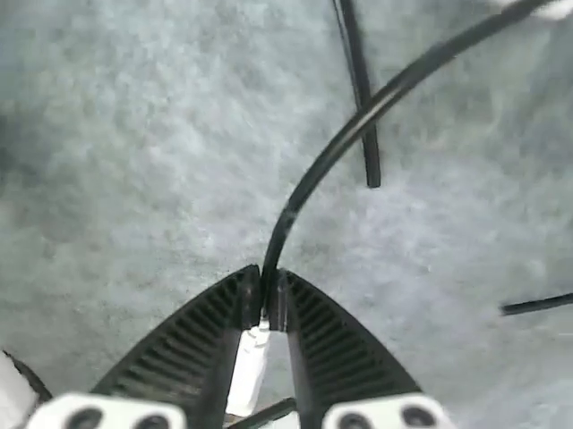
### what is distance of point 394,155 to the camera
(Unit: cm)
About 15.4 cm.

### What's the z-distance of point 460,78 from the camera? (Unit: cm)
About 13.9 cm.

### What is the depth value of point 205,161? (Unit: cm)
About 15.5 cm.

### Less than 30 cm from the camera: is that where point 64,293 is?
Yes.

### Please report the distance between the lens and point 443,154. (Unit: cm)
About 15.4 cm.

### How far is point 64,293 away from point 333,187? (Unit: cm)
About 13.7 cm.

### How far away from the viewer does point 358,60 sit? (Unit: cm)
About 13.4 cm.

